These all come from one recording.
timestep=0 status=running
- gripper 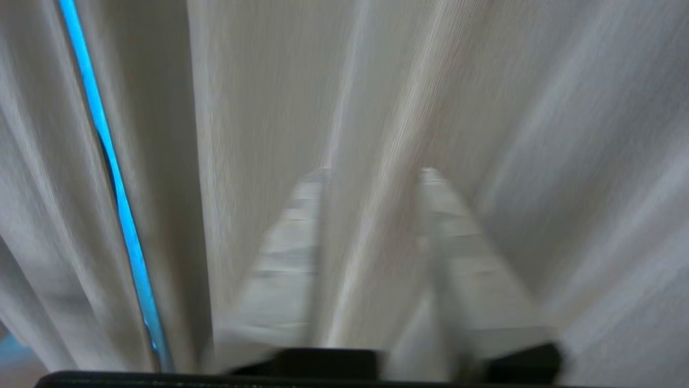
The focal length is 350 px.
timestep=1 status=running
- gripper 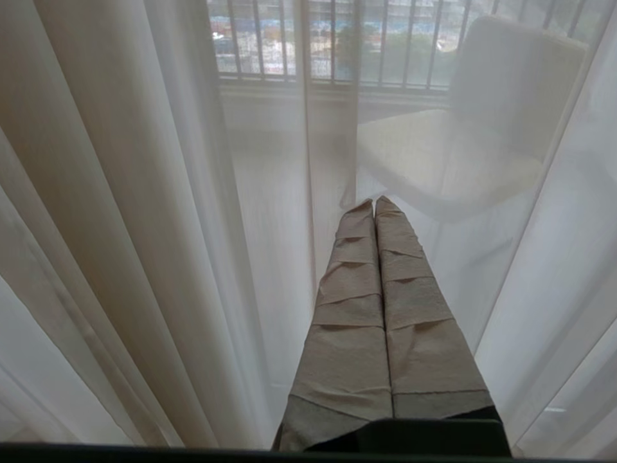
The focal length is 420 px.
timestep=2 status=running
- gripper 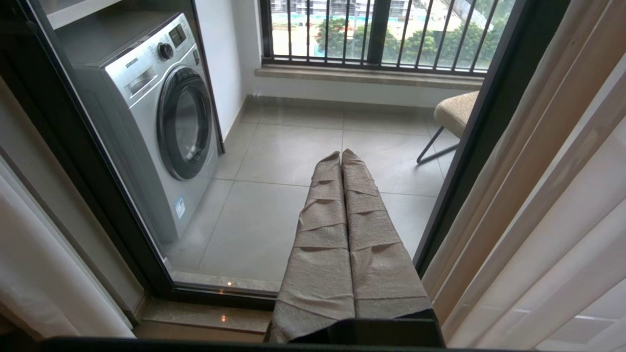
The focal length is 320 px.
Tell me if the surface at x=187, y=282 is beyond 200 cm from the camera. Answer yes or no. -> no
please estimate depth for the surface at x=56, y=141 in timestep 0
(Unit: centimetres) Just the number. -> 42
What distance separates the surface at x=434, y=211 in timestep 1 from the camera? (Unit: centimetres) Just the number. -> 48
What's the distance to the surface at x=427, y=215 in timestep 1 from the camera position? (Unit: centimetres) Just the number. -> 48
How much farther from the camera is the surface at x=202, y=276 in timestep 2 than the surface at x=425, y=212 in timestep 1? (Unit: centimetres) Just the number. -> 59
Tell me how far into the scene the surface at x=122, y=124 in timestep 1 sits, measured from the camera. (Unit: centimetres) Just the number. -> 40
